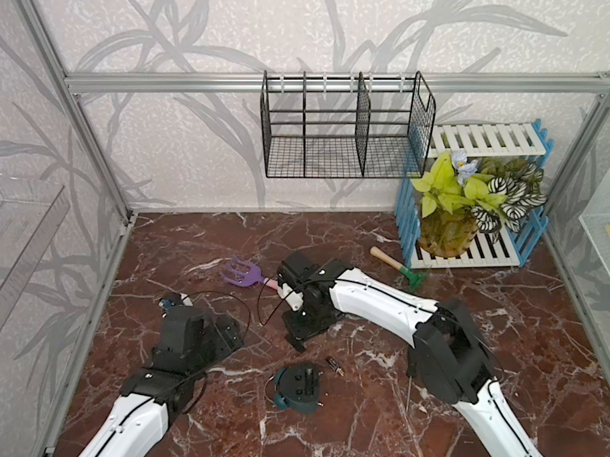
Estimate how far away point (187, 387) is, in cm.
62.3
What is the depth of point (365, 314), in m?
0.694
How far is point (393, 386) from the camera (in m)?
0.914
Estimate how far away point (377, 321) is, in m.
0.677
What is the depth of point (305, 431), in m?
0.857
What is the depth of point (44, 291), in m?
0.934
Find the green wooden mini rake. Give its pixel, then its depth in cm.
(414, 279), 108.8 cm
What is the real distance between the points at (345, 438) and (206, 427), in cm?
27.2
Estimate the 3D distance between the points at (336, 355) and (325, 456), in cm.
20.6
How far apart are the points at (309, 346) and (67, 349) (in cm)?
55.3
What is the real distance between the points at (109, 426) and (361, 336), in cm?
57.8
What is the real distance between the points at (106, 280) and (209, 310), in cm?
31.7
